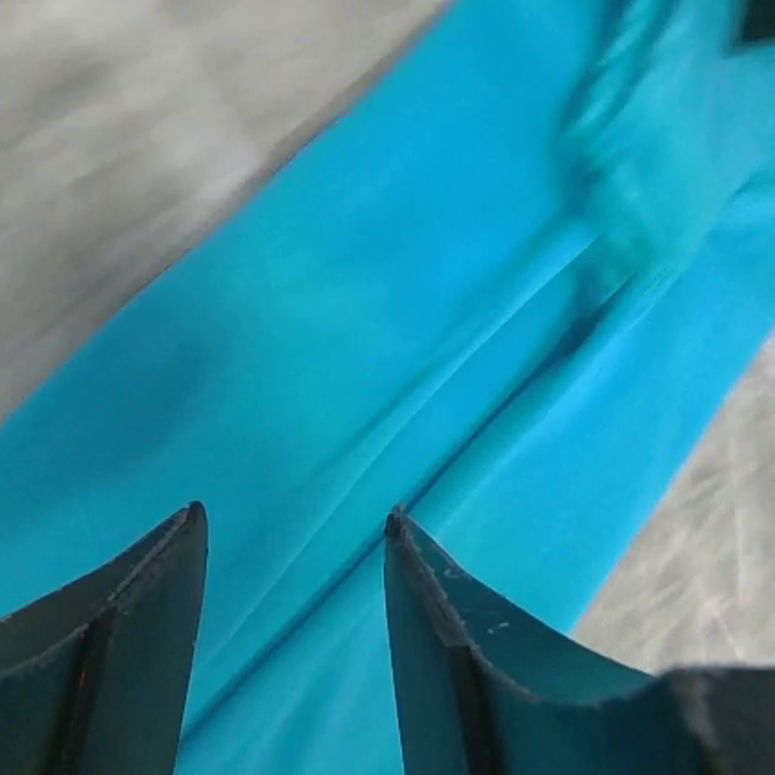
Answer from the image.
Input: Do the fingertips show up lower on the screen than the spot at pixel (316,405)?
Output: yes
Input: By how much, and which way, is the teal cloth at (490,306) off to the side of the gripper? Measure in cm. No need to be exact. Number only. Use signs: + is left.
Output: -7
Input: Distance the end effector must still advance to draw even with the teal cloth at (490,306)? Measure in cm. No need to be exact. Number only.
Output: 13
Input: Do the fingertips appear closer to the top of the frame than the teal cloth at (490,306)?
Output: no
